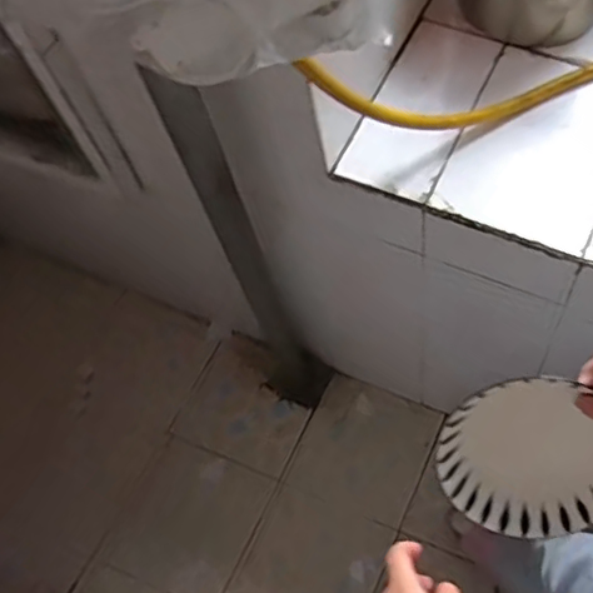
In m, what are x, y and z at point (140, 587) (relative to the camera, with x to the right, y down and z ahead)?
(-0.270, 0.537, 1.418)

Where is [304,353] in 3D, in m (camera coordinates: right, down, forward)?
(0.029, 0.120, 1.539)

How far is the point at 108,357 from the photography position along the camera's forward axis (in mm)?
1649

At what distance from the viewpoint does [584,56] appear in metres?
0.98

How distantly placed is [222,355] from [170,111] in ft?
2.93

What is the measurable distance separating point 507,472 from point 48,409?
121.7 cm

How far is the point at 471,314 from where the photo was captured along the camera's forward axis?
3.355 feet

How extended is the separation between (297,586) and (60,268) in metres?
0.90

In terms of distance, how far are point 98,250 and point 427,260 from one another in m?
0.96

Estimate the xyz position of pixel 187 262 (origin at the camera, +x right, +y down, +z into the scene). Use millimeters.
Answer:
(-217, -75, 1599)

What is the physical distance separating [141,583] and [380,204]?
920 mm

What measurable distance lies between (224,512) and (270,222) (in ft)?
2.16

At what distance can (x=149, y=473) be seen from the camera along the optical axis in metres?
1.52

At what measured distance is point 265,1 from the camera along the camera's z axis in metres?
0.57

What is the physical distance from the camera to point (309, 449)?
1.44m

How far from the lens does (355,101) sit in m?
0.76

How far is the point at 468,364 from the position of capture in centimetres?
118.1

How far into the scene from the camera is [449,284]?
985 mm
